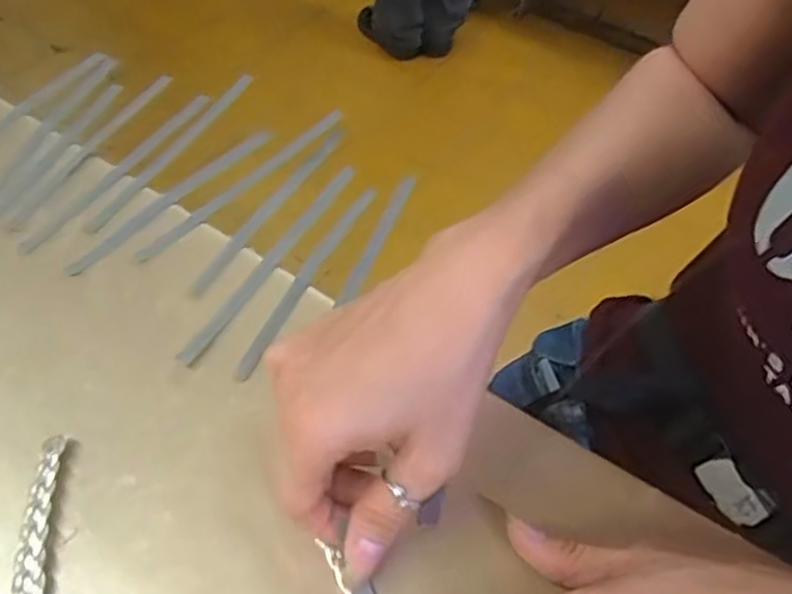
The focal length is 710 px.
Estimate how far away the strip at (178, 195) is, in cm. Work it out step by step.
Endpoints: (69, 270), (264, 131)
Physical size ~ 14.7 cm
Size in pixels = sqrt((264 - 69)**2 + (270 - 131)**2) = 239 px
Depth = focal length * physical size / size in pixels = 710 * 14.7 / 239 = 43.7 cm
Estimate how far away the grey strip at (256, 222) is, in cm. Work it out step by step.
Endpoints: (340, 130), (191, 293)
Physical size ~ 13.5 cm
Size in pixels = sqrt((340 - 191)**2 + (293 - 130)**2) = 221 px
Depth = focal length * physical size / size in pixels = 710 * 13.5 / 221 = 43.4 cm
